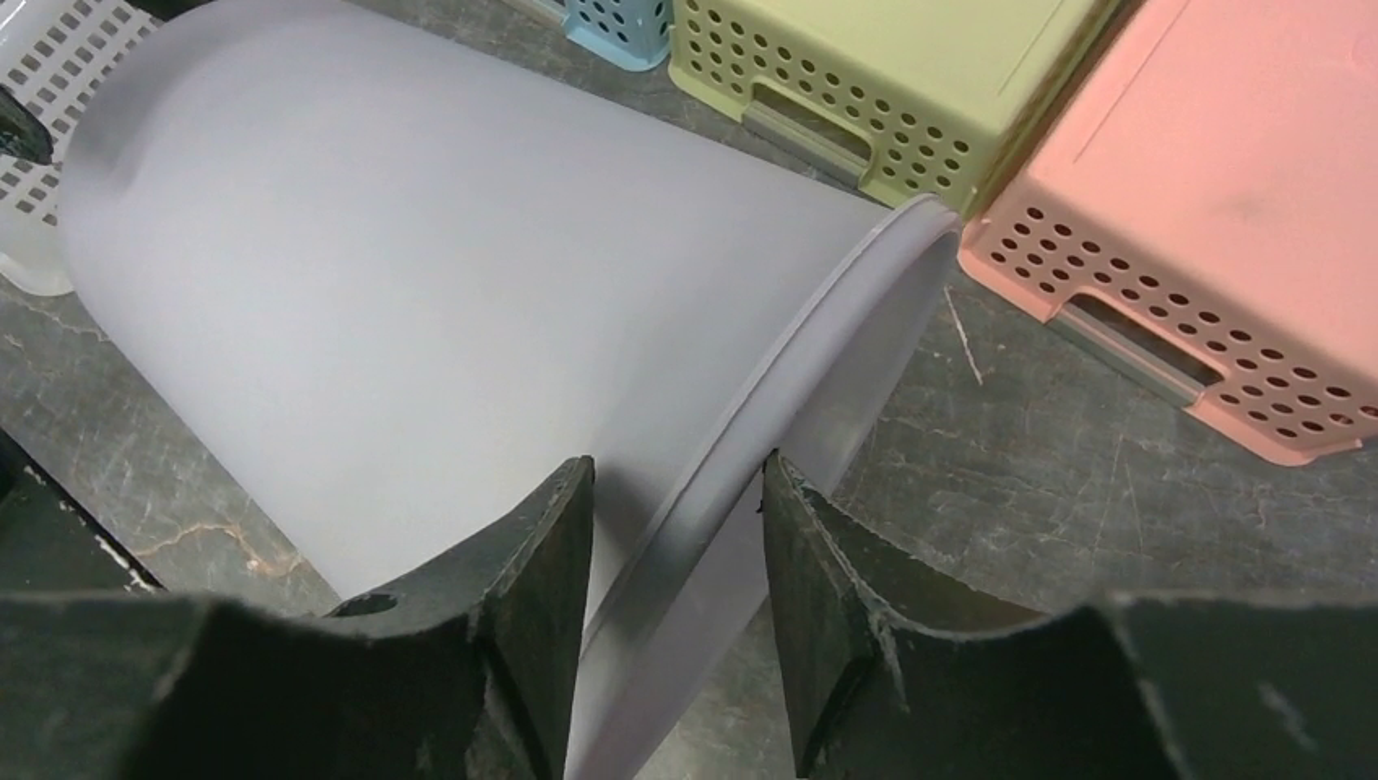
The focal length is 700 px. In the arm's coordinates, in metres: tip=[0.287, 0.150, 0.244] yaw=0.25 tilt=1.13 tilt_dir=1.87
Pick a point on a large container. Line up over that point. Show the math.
Large container: pixel (428, 304)
Spot straight below the gripper: (678, 471)
Error right in the picture ≈ -0.064 m
Error up in the picture ≈ 0.043 m
Picture right, in the arm's axes = (cos(yaw), sin(yaw)) = (cos(0.25), sin(0.25)) = (0.969, 0.247)
Picture up, in the arm's axes = (-sin(yaw), cos(yaw)) = (-0.247, 0.969)
Move = error right × picture right + error up × picture up = -0.064 × (0.969, 0.247) + 0.043 × (-0.247, 0.969) = (-0.073, 0.026) m
Goal = tip + move = (0.287, 0.150) + (-0.073, 0.026) = (0.214, 0.176) m
Distance to move = √((-0.073)² + 0.026²) = 0.077 m
Already lined up (within 0.02 m)? 0.077 ≥ 0.02, so no
